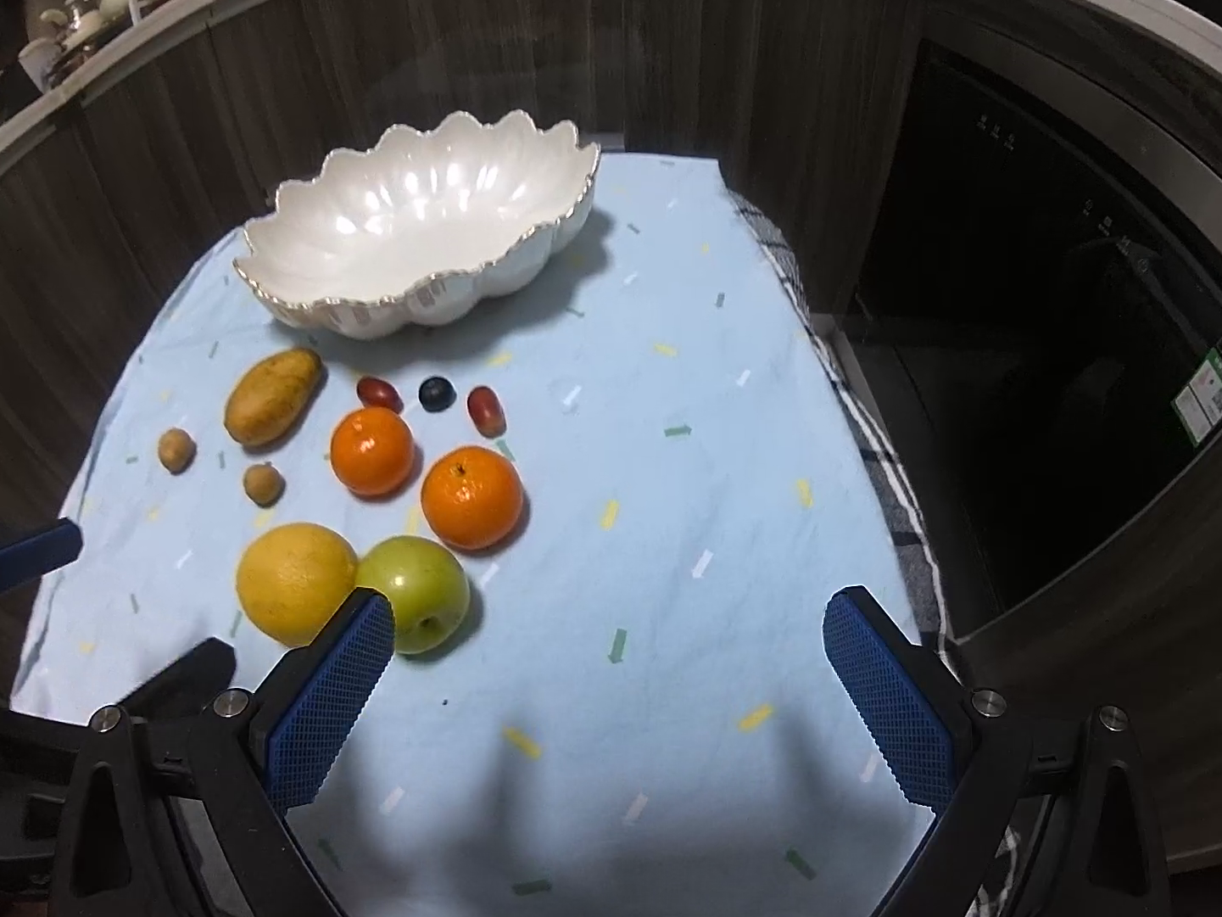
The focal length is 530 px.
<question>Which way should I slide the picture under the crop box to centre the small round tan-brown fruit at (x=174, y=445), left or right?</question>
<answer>Right</answer>
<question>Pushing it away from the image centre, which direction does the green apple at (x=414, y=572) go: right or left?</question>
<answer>Left</answer>
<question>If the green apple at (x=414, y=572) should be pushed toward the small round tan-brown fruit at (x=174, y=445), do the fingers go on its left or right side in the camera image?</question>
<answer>Right</answer>
